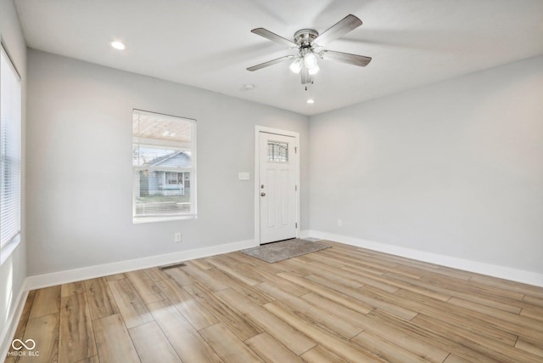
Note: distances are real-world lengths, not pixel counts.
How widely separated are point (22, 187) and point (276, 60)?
9.19 ft

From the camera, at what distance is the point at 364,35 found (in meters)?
2.48

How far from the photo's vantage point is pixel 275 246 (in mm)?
4547

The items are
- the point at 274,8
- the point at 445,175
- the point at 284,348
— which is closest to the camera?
the point at 284,348

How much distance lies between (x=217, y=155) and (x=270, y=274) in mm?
2001

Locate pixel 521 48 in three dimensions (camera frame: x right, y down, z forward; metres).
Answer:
(2.66, -1.42, 2.72)

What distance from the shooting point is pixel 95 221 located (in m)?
3.06

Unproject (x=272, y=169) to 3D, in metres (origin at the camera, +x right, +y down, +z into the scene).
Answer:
(0.02, -0.22, 4.85)

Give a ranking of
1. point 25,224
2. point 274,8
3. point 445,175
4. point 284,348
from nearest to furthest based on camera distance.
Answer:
point 284,348
point 274,8
point 25,224
point 445,175

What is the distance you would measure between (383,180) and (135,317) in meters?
3.88

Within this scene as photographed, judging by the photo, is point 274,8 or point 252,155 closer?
point 274,8

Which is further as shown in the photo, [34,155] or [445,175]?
[445,175]

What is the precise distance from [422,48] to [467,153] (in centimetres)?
159

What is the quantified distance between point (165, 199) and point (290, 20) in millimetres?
2745

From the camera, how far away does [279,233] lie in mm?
4902

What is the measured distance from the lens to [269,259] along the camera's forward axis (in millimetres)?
3768

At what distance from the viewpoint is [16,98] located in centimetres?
234

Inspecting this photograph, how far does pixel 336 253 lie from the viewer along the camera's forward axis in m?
4.15

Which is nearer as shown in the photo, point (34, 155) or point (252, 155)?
point (34, 155)

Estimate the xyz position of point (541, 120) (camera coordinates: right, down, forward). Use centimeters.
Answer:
(305, -69, 290)

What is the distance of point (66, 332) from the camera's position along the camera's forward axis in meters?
1.96

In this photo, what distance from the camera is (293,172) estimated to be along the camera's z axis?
17.1ft

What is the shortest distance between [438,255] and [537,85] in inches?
92.8
